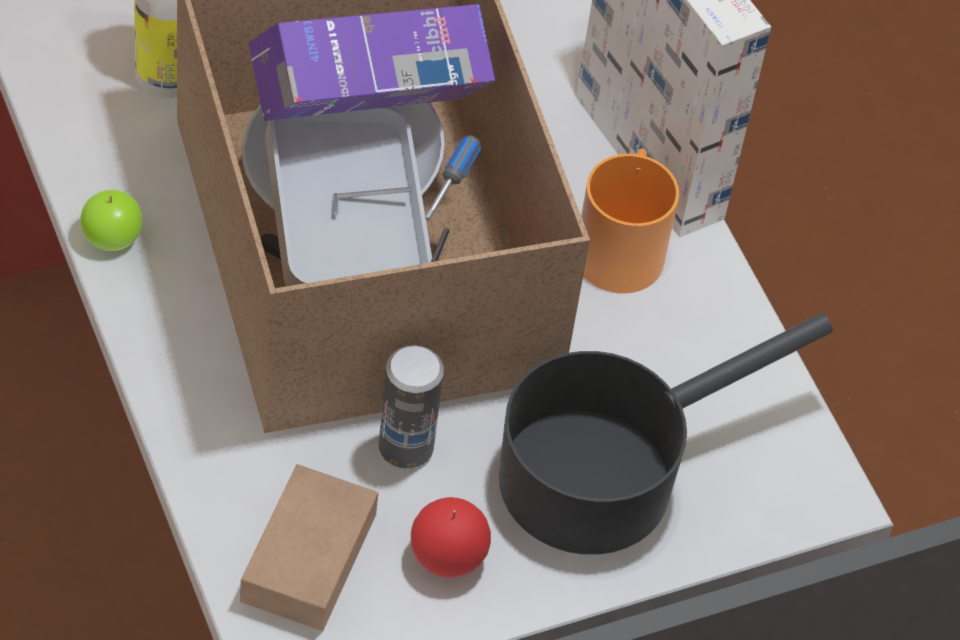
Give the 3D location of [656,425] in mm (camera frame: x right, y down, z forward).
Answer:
(168, 101, 2750)

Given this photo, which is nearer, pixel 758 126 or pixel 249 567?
pixel 249 567

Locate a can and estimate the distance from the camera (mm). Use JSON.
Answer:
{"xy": [410, 406], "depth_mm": 2650}

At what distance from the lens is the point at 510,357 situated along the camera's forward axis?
2.759 m

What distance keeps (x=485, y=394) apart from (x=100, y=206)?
1.380 ft

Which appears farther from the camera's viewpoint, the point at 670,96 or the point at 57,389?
the point at 57,389

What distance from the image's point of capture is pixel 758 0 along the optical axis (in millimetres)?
4007

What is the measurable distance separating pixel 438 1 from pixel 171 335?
44.2 centimetres

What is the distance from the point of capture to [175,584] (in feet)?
11.039

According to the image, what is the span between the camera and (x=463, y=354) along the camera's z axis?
8.967 ft

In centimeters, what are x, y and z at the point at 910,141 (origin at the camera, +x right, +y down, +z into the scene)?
(57.9, -24.0, 387.4)

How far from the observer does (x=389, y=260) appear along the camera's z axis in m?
2.715

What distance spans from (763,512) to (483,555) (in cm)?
28.8

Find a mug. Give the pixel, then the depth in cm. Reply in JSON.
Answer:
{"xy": [628, 221], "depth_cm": 293.2}

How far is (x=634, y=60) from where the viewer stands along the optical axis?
9.449 ft

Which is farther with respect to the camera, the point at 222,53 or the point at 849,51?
the point at 849,51

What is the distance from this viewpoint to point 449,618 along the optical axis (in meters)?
2.643

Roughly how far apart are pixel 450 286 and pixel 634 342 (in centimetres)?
28.2

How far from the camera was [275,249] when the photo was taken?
9.389 feet
